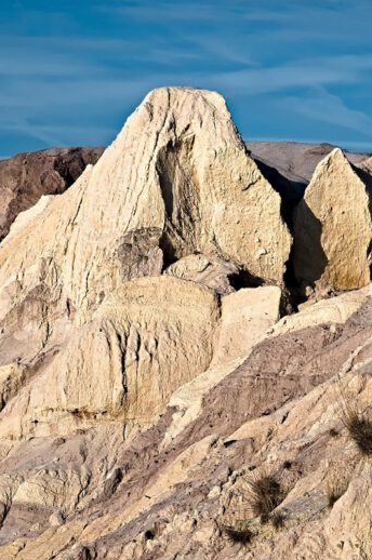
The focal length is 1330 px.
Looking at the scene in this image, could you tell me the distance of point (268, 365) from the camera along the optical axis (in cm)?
2483

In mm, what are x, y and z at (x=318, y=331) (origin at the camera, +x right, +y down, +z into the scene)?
(2477, 957, 25007)

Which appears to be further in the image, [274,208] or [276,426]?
[274,208]

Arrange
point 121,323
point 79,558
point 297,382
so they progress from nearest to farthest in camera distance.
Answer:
point 79,558
point 297,382
point 121,323

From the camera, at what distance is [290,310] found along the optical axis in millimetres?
27962

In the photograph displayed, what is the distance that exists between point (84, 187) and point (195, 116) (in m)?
3.46

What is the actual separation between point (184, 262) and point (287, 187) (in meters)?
5.14

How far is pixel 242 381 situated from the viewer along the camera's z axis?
24639 millimetres

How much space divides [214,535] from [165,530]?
6.34ft

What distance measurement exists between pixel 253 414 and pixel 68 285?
9.38 meters

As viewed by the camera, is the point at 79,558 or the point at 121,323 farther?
the point at 121,323

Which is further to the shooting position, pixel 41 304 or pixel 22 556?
pixel 41 304

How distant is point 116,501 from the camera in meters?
23.4

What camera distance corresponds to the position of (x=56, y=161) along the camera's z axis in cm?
4472

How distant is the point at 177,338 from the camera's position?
28.1 meters

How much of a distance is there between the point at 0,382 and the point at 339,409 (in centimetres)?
1250

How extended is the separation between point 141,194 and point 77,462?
7474 mm

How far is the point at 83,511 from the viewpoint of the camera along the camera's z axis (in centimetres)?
2400

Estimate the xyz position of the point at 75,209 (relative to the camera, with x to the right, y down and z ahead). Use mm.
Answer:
(-2793, -1784, 33518)

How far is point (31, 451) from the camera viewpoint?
27512 millimetres

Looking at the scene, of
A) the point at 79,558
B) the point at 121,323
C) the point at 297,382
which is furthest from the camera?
the point at 121,323

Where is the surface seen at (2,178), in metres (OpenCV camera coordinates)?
(-6.22, -3.43, 45.07)

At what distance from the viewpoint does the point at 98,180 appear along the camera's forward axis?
108 ft
